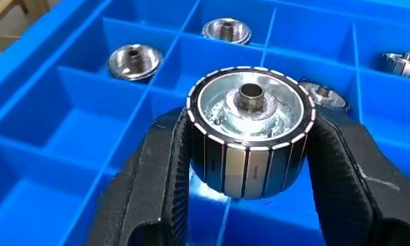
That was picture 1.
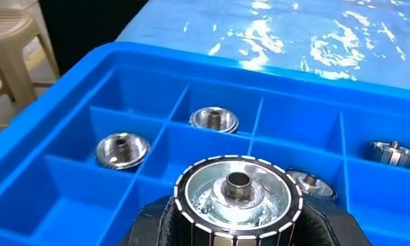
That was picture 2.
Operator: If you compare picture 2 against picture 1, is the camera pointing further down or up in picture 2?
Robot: up
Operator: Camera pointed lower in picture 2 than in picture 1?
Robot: no
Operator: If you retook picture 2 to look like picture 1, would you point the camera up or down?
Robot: down
